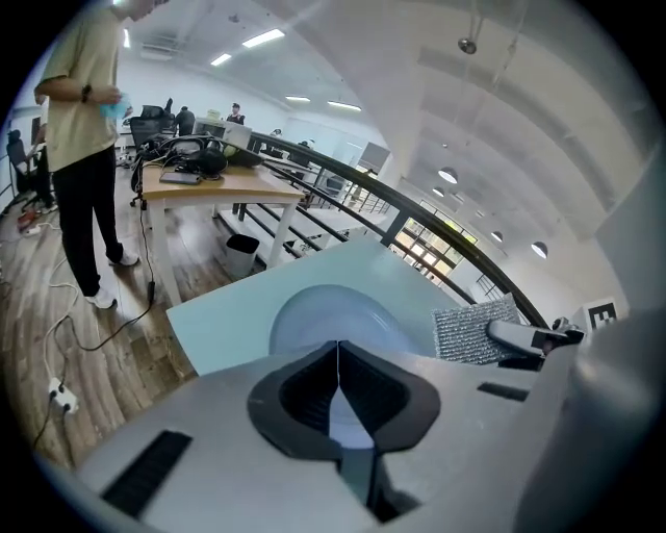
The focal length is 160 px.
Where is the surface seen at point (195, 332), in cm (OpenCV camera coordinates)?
(-18.3, 8.9, 15.5)

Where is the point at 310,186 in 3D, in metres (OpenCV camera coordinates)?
(-0.180, -0.558, 1.051)

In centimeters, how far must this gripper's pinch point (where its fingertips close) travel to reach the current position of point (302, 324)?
14.3

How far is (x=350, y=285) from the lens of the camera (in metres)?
0.381

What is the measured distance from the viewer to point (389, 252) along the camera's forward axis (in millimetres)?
750

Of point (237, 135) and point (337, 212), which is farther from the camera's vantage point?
point (337, 212)

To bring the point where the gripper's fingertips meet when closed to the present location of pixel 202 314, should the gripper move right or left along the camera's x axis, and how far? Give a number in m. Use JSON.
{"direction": "left", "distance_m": 0.196}

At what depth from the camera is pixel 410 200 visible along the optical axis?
76.9cm

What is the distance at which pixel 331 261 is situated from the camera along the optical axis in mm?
432

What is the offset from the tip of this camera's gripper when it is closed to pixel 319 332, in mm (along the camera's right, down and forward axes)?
(-33, 56, 130)

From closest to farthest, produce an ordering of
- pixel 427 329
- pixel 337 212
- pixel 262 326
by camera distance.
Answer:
pixel 262 326
pixel 427 329
pixel 337 212

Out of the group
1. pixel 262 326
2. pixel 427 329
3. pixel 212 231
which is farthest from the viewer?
pixel 212 231

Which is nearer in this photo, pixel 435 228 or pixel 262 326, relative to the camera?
pixel 262 326

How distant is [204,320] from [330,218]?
3440 mm

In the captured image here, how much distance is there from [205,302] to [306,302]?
0.522 ft

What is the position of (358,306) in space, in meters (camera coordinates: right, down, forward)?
(0.047, 0.087, 0.315)

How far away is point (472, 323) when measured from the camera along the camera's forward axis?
16.6 cm

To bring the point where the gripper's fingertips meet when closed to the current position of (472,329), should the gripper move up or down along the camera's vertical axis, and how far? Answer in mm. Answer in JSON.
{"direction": "down", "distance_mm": 34}

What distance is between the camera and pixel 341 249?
525 millimetres

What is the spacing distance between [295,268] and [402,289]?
35.3 centimetres

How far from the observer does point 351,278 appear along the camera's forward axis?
0.410 metres

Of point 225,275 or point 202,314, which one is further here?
point 225,275

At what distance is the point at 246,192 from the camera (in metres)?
0.610

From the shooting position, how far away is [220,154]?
1.684ft

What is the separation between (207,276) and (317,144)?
6.112m

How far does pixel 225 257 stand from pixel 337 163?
4.011 ft

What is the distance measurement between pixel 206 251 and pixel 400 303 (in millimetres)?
1590
